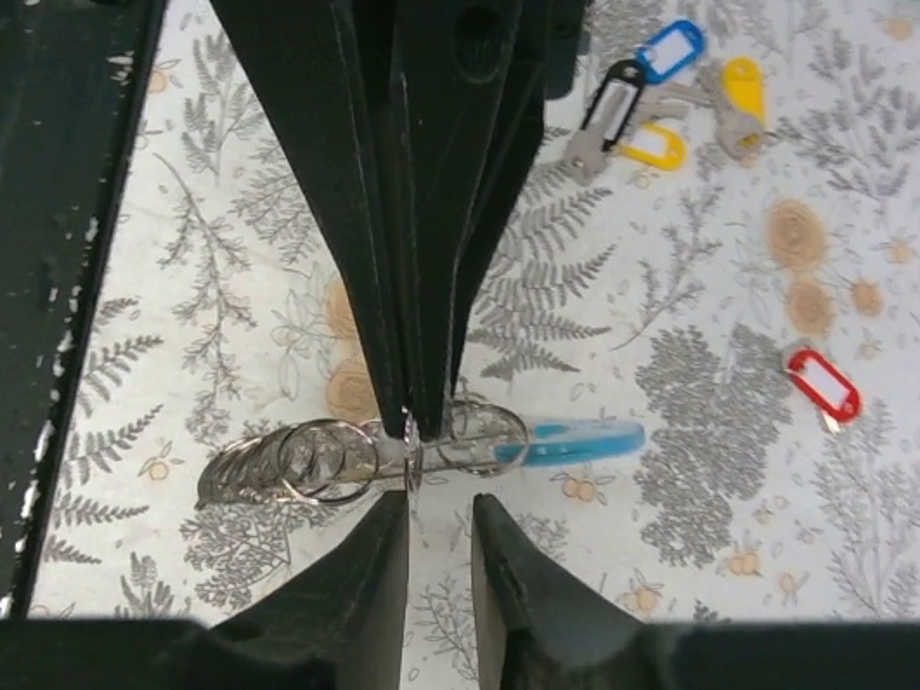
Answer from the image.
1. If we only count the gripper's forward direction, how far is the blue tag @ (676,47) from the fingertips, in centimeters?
The remaining forward travel before the fingers are even with the blue tag @ (676,47) is 30.3 cm.
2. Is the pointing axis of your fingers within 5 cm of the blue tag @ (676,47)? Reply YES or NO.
NO.
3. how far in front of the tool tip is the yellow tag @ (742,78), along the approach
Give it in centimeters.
In the pointing direction, the distance still to close between the jaws and the yellow tag @ (742,78) is 29.9 cm.
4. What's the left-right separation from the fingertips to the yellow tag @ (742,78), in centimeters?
To line the gripper up with the yellow tag @ (742,78), it needs to move 16.3 cm right.
